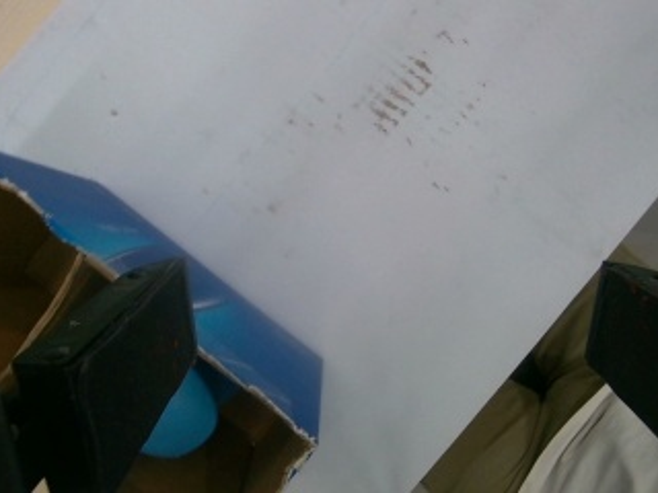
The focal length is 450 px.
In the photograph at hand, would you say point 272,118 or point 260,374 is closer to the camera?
point 260,374

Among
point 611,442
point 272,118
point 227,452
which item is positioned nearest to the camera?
point 227,452

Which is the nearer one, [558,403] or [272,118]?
[272,118]

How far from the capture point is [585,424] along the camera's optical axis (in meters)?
0.47

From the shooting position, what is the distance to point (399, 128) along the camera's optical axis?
1.274 ft

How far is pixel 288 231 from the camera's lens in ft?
1.27

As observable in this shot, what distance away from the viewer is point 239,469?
1.031 ft

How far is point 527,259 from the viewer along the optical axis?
15.46 inches

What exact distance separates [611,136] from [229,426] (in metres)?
0.42

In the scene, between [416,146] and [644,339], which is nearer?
[644,339]

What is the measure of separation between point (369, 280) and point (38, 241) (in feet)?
0.90

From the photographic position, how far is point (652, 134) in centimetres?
39.5

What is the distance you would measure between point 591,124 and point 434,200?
160mm

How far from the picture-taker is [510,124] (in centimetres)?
39.1

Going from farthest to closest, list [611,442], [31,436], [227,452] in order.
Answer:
[611,442]
[227,452]
[31,436]

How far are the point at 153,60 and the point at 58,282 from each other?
20.0 cm

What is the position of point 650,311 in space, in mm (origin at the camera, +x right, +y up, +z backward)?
(56, -11, -76)

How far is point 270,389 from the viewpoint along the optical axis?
23.1cm

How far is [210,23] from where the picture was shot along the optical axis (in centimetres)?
38.4

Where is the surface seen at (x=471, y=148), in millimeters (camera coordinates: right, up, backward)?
(127, 86, -390)

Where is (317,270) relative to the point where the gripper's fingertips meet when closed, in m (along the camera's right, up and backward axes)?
(-0.023, -0.013, -0.275)

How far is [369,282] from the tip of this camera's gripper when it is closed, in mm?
278

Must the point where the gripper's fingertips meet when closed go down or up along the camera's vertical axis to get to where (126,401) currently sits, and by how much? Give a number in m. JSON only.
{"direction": "down", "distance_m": 0.017}

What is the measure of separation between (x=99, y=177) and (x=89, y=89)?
0.07 m

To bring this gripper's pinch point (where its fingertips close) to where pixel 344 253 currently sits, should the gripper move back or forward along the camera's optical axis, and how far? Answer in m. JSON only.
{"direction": "forward", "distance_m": 0.275}

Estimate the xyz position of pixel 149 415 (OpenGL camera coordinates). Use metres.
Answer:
(-0.032, -0.030, -0.080)

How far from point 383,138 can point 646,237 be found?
974mm
